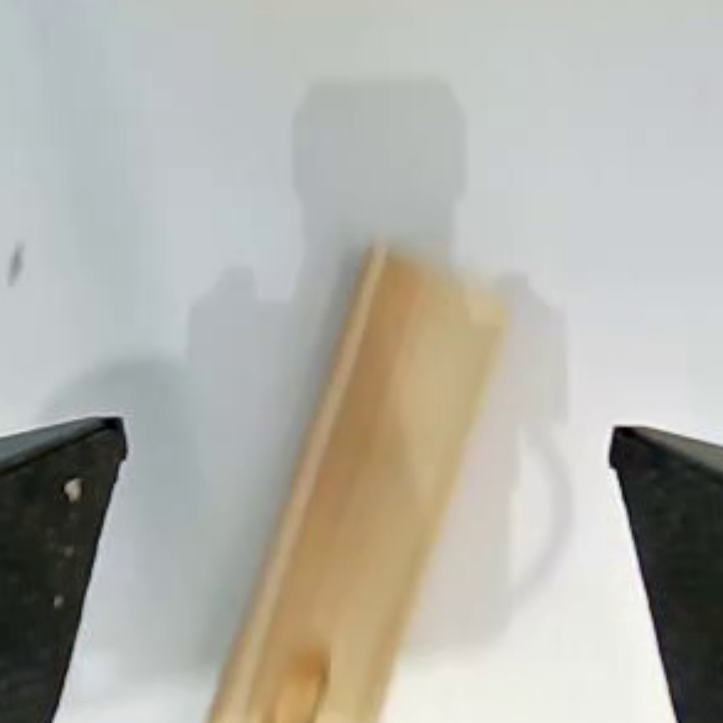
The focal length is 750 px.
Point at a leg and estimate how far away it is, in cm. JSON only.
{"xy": [339, 568], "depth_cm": 16.3}
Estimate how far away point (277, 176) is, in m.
0.189
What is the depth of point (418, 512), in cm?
16.7
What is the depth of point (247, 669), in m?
0.161
